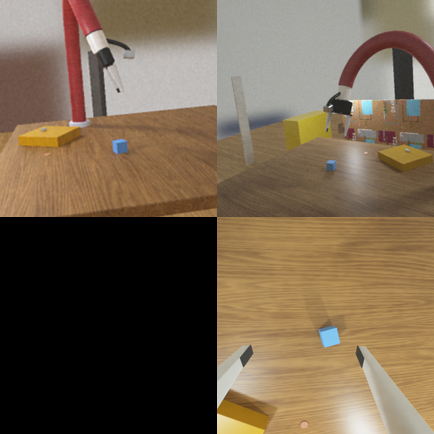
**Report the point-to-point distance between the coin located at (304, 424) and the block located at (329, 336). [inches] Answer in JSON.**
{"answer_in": 9.2}

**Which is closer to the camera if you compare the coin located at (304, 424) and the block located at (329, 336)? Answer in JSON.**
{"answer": "block"}

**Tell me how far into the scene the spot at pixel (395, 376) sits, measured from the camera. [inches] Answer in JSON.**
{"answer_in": 13.3}

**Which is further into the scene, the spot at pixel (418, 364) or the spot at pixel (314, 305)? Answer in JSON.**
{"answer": "spot at pixel (418, 364)"}

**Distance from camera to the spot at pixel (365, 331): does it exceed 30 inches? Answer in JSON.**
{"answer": false}

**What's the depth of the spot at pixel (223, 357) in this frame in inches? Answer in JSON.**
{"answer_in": 9.7}

